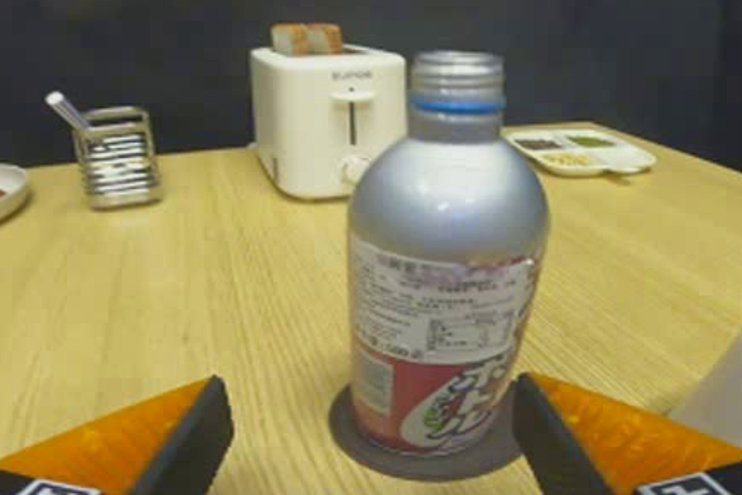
[request] Suppose the image were accidentally flipped horizontally. Would the toaster then show up to the right or left of the bottle @ (452, 200)?
[reply] right
[request] After a left-right flip of the image, is the toaster to the left or right of the bottle @ (452, 200)?
[reply] right
